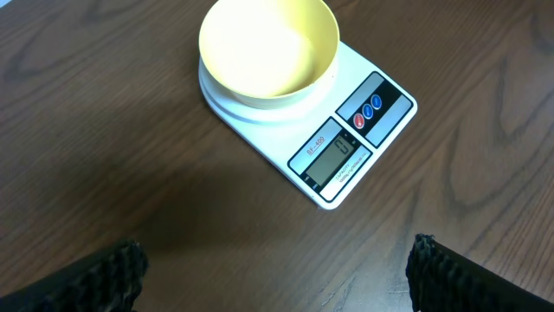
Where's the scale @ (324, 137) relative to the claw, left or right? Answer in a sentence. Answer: I'm going with right.
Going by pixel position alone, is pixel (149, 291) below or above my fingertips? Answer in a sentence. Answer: Pixel (149, 291) appears below the fingertips in the photo.
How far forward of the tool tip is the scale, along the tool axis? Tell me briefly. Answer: Estimated 18.3 centimetres.
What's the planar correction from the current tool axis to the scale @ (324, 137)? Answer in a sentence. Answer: It's 4.4 centimetres right and 3.2 centimetres down.
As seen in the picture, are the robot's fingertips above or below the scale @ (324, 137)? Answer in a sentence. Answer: In the picture, the robot's fingertips are below the scale @ (324, 137).
